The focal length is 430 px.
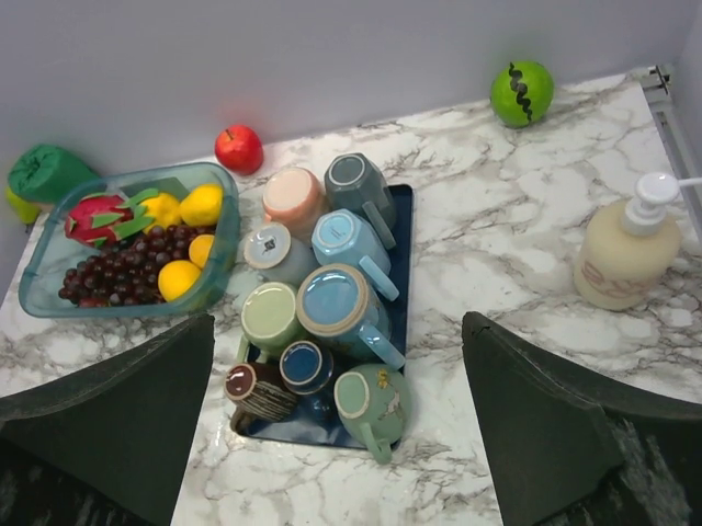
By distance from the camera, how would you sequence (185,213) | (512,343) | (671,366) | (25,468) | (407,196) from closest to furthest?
(25,468)
(512,343)
(671,366)
(407,196)
(185,213)

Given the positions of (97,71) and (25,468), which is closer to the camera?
(25,468)

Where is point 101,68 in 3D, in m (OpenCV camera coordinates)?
(-0.377, -0.294, 0.635)

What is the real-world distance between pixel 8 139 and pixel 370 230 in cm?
73.0

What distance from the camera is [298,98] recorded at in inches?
26.60

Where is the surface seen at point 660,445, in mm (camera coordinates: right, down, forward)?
(37, 22, 51)

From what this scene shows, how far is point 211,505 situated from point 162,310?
0.822 ft

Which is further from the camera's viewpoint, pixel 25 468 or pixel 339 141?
pixel 339 141

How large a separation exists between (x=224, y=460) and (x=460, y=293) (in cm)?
36.5

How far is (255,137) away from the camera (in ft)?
2.330

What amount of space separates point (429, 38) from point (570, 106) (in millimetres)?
226

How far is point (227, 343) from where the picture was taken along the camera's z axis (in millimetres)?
612

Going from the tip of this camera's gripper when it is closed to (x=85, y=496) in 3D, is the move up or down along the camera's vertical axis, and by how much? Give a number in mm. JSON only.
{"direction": "down", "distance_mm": 23}

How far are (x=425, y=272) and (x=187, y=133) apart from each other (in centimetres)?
49.0

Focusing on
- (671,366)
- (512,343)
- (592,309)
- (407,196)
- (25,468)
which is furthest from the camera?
(407,196)

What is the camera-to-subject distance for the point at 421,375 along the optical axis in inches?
20.16

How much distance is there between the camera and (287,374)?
1.559ft

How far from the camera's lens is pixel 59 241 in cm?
73.6

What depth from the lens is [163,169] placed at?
2.306 feet

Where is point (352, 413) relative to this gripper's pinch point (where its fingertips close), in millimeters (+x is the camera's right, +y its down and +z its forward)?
(5, 134, 297)

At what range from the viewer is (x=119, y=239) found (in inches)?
27.71

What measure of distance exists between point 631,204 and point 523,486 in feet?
1.136

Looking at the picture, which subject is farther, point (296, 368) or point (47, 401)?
point (296, 368)

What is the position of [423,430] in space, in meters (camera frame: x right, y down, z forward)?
(0.079, 0.186, 0.485)

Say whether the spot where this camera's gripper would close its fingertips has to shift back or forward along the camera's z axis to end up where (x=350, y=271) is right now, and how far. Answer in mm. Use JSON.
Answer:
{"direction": "forward", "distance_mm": 321}

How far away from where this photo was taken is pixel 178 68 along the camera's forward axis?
631 millimetres

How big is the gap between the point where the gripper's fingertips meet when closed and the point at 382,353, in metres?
0.312
